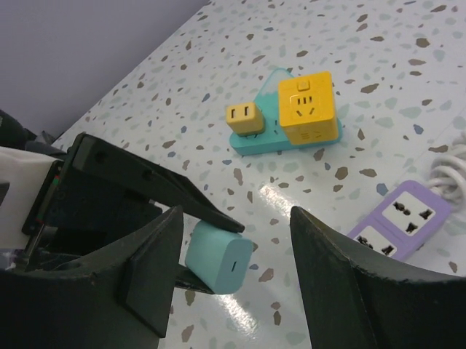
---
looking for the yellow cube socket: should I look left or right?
right
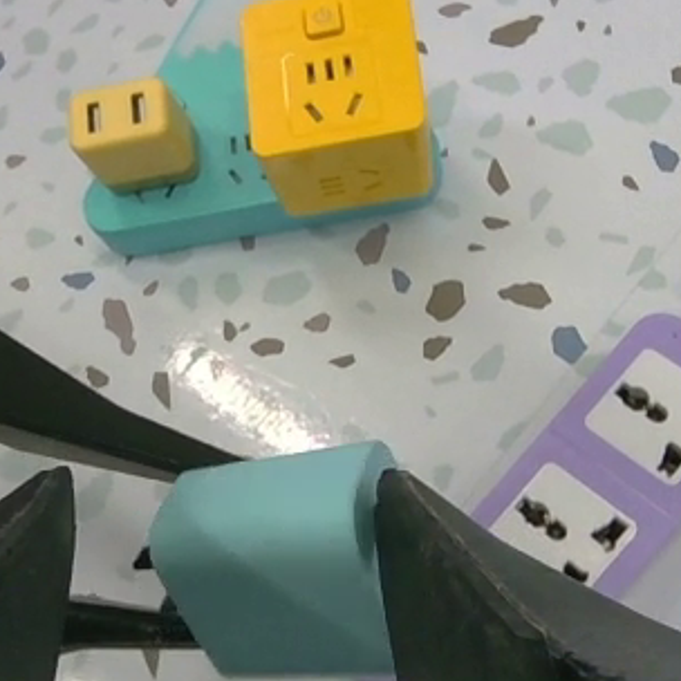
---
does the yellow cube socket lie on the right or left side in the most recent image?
left
